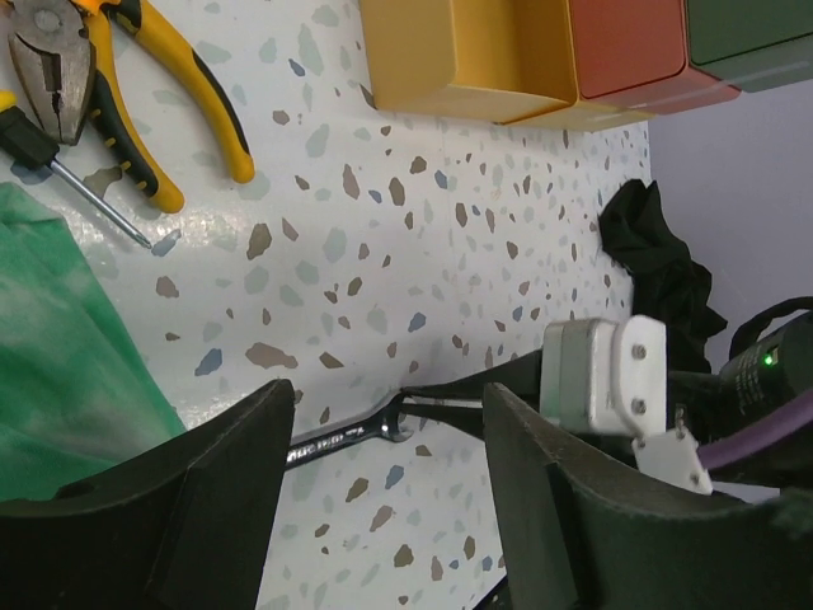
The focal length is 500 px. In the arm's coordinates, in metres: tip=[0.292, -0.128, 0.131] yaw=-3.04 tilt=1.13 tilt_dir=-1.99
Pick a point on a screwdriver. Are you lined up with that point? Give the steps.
Screwdriver: at (23, 140)
Going straight down, the gripper lands at: (206, 371)
Offset right in the picture ≈ -0.075 m
Offset up in the picture ≈ 0.083 m
Picture right, in the arm's axes = (cos(yaw), sin(yaw)) = (cos(-3.04), sin(-3.04)) = (-0.995, -0.101)
Picture up, in the arm's axes = (-sin(yaw), cos(yaw)) = (0.101, -0.995)
Move = offset right × picture right + offset up × picture up = -0.075 × (-0.995, -0.101) + 0.083 × (0.101, -0.995) = (0.083, -0.075) m
New position = tip + move = (0.292, -0.128) + (0.083, -0.075) = (0.375, -0.203) m
Distance to move = √(0.083² + (-0.075)²) = 0.112 m
Lined up (within 0.02 m)? 0.112 ≥ 0.02, so no
